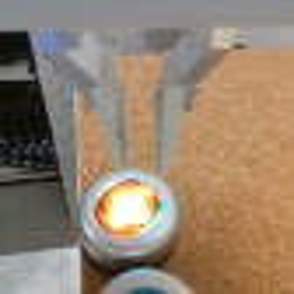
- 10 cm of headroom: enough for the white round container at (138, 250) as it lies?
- yes
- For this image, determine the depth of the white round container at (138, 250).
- 22.9 cm
